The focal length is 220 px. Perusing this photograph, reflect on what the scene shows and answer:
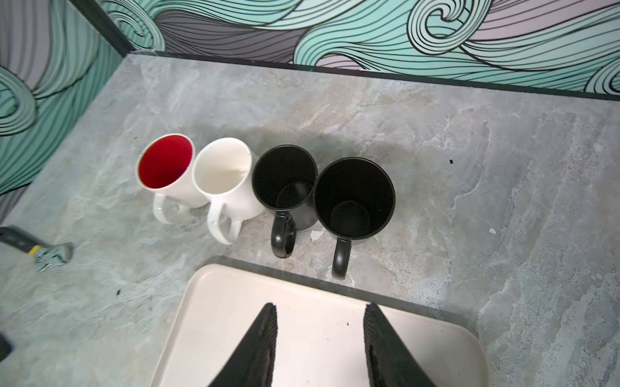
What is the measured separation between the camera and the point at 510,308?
0.27 metres

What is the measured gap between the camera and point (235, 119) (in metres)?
0.42

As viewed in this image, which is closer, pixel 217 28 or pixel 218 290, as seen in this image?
pixel 218 290

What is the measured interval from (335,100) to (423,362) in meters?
0.40

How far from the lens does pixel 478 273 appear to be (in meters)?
0.29

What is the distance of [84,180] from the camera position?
0.40 metres

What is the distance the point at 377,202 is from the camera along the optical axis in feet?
0.92

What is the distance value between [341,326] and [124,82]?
65.1 centimetres

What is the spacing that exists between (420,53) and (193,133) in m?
0.46

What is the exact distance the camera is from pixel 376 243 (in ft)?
1.02

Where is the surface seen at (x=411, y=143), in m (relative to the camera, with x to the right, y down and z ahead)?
(0.155, -0.073, 0.368)

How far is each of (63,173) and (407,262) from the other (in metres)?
0.63

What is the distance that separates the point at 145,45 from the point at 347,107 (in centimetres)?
55.0

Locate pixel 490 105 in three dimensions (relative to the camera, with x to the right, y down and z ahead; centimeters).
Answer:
(30.1, -13.9, 38.1)

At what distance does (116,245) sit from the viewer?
34.9 centimetres

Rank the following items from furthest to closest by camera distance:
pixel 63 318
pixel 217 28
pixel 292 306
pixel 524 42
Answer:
pixel 217 28 > pixel 524 42 > pixel 63 318 > pixel 292 306

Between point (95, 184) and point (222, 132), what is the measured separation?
0.24 meters

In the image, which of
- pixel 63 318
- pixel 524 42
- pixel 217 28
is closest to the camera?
pixel 63 318

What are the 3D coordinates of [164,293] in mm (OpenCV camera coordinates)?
(-222, 140, 313)

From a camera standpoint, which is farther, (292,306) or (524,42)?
(524,42)

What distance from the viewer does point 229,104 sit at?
441 mm

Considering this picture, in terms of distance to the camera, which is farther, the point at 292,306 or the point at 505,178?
the point at 505,178

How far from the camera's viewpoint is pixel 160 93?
47.1 cm
